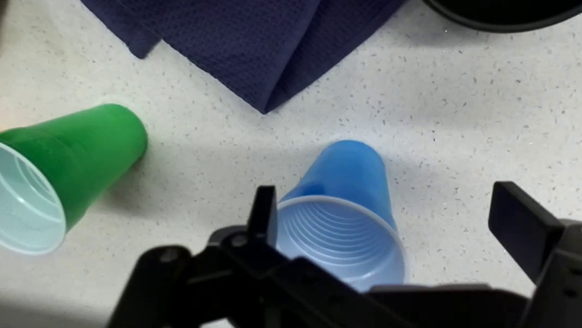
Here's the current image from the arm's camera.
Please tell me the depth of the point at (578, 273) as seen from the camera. about 0.091 m
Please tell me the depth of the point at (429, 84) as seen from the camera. about 0.290 m
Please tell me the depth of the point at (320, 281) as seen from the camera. about 0.092 m
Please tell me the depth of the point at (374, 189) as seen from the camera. about 0.244 m
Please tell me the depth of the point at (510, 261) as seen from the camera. about 0.336 m
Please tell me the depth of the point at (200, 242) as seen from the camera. about 0.425 m
